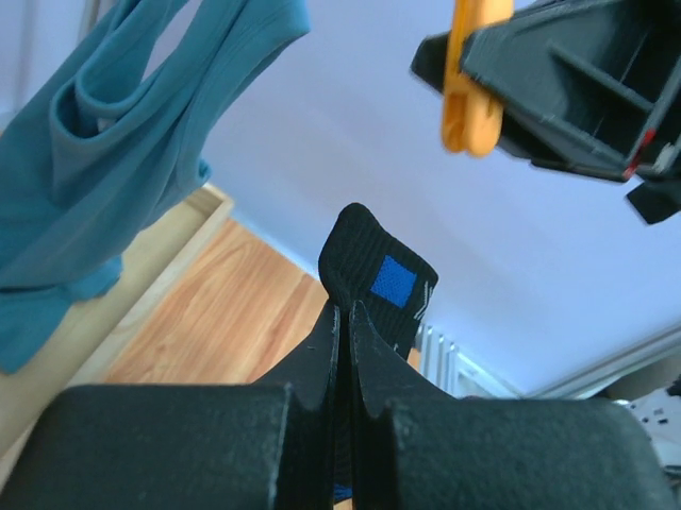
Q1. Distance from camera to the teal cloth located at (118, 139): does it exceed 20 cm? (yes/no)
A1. yes

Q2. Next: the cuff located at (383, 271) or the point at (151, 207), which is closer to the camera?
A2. the cuff located at (383, 271)

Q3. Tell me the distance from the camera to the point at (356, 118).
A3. around 61.6 cm

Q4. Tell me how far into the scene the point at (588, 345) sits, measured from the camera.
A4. around 76.1 cm

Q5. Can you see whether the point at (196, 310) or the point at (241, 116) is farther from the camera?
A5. the point at (241, 116)

